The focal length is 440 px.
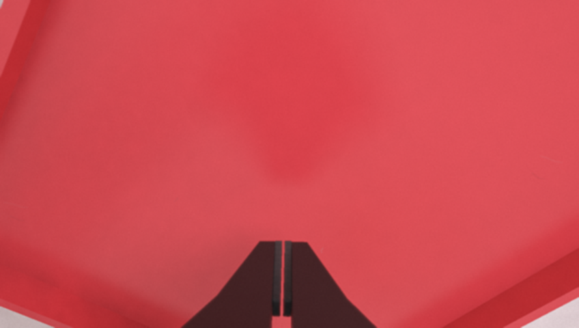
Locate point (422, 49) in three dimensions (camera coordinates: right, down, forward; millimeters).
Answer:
(37, -32, 122)

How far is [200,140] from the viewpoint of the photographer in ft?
0.47

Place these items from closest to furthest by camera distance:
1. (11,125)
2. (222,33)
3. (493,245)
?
(222,33) < (11,125) < (493,245)

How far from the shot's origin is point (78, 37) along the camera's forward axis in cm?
12.4

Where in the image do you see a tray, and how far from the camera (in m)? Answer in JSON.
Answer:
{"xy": [289, 148], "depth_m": 0.143}

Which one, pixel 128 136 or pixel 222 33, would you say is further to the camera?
pixel 128 136

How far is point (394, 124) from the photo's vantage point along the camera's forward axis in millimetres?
136

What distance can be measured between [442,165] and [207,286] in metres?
0.11

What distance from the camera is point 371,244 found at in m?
0.17

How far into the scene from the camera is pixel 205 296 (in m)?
0.19

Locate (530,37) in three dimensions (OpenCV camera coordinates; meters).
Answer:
(0.065, -0.034, 0.119)

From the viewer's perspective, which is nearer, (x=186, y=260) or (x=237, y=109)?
(x=237, y=109)

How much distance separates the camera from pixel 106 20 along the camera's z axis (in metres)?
0.12

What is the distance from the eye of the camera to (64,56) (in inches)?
5.00

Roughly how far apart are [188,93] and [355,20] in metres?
0.05

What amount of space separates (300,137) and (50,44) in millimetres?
78

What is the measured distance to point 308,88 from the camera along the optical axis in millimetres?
130

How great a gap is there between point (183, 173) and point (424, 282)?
106 millimetres
